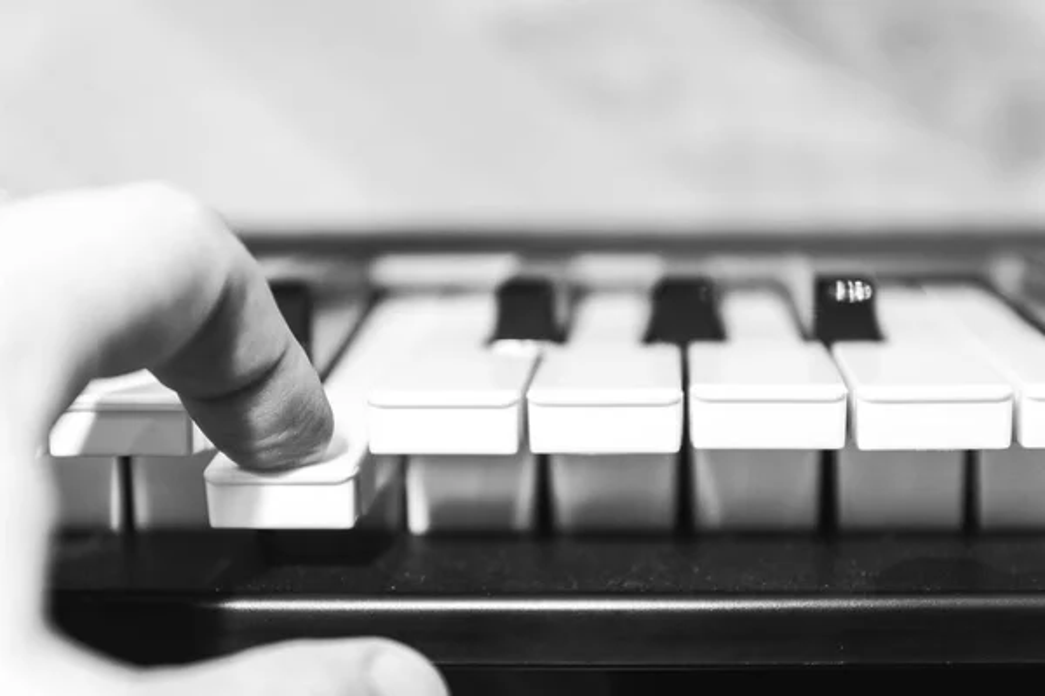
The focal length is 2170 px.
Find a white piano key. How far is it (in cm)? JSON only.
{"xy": [610, 420], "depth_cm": 32.9}
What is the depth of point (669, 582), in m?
0.331
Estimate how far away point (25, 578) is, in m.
0.234
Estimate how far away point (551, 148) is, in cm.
38.6
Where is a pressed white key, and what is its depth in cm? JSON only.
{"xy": [347, 451], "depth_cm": 33.1}
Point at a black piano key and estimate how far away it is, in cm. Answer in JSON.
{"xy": [685, 312], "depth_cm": 36.8}
